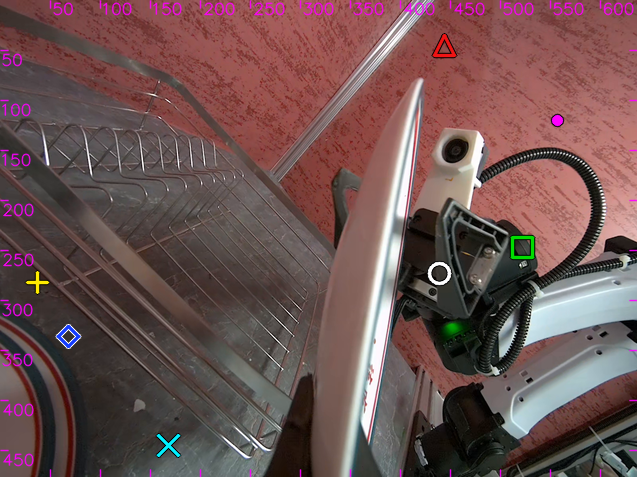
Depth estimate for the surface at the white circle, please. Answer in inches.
About 6.4 inches.
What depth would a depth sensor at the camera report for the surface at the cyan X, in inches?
About 8.2 inches.
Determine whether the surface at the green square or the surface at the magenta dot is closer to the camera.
The surface at the green square.
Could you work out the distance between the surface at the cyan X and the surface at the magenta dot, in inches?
About 36.0 inches.
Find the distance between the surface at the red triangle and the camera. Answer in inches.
About 29.6 inches.
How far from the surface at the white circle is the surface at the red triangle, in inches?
About 33.3 inches.
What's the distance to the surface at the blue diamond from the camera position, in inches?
About 8.2 inches.
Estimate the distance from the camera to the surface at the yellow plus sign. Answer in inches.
About 8.5 inches.
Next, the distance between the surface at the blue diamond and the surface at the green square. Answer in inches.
About 15.6 inches.
